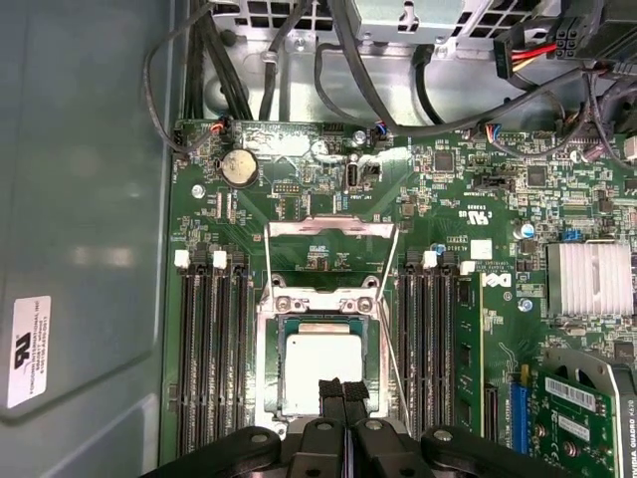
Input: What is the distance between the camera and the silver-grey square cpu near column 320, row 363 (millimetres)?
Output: approximately 218 millimetres
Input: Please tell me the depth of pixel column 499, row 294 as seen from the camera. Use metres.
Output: approximately 0.235 metres
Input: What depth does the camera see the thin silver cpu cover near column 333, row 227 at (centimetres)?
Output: approximately 23.2 centimetres
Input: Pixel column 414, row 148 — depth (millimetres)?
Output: approximately 239 millimetres
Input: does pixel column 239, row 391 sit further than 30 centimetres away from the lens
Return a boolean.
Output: false
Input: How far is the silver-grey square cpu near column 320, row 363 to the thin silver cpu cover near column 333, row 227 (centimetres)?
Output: approximately 7.8 centimetres
